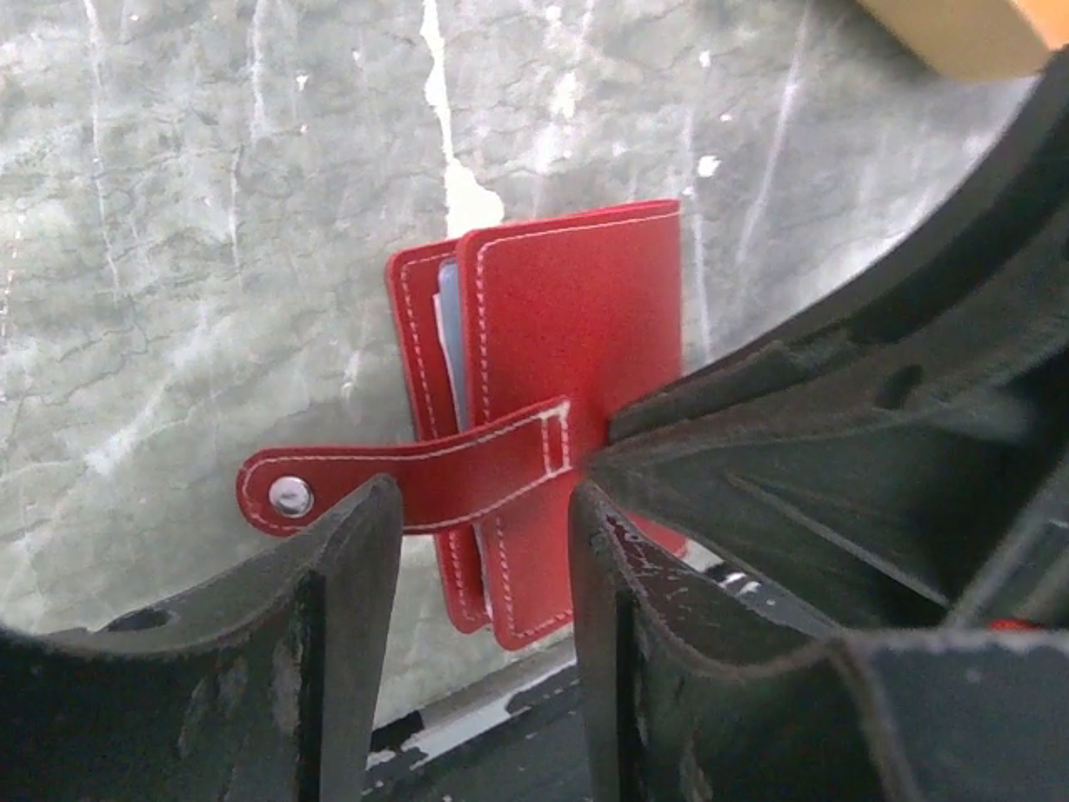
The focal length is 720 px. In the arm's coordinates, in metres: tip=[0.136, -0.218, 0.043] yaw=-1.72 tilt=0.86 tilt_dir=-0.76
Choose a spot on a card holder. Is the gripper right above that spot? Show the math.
Card holder: at (570, 279)
Spot straight below the gripper: (456, 475)
Gap right in the picture ≈ 0.031 m
Gap up in the picture ≈ 0.041 m
Picture right, in the arm's axes = (cos(yaw), sin(yaw)) = (cos(-1.72), sin(-1.72)) = (-0.149, -0.989)
Picture up, in the arm's axes = (-sin(yaw), cos(yaw)) = (0.989, -0.149)
Move = gap right × picture right + gap up × picture up = 0.031 × (-0.149, -0.989) + 0.041 × (0.989, -0.149) = (0.036, -0.037) m
Goal = tip + move = (0.136, -0.218) + (0.036, -0.037) = (0.172, -0.255) m
Distance to move = √(0.036² + (-0.037)²) = 0.052 m
Lined up (within 0.02 m)? 0.052 ≥ 0.02, so no
